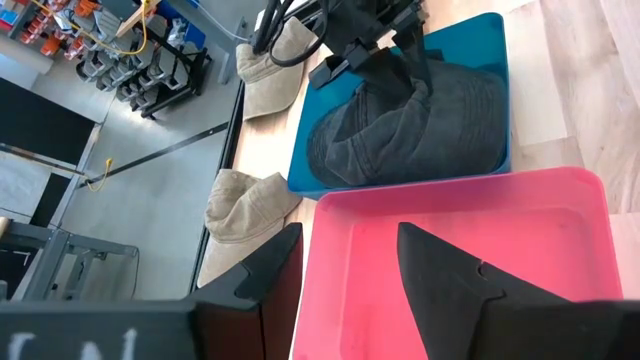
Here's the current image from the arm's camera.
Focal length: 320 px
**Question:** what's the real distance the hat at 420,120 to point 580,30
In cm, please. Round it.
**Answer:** 22

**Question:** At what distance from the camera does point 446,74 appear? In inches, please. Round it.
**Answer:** 13

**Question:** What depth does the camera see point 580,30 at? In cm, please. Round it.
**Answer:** 35

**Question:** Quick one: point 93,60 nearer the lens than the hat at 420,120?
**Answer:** No

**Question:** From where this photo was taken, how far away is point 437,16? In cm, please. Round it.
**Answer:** 48

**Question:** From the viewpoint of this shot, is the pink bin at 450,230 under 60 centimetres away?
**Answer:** Yes

